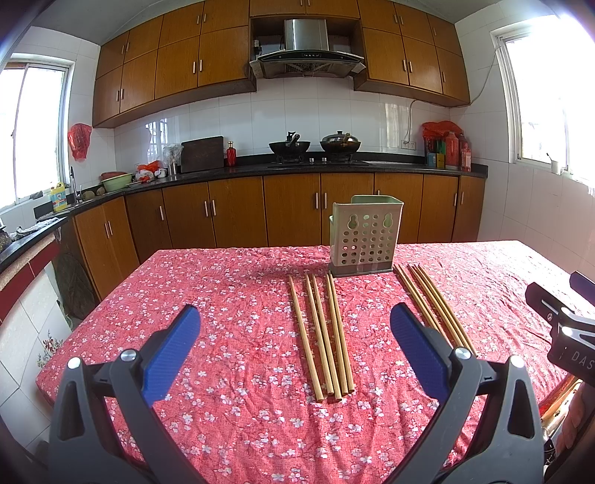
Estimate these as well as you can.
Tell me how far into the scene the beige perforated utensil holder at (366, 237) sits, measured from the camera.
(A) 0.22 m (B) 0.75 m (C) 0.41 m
C
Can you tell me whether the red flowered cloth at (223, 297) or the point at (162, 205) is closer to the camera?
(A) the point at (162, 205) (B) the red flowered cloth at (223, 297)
B
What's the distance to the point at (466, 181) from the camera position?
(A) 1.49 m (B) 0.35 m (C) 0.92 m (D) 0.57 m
A
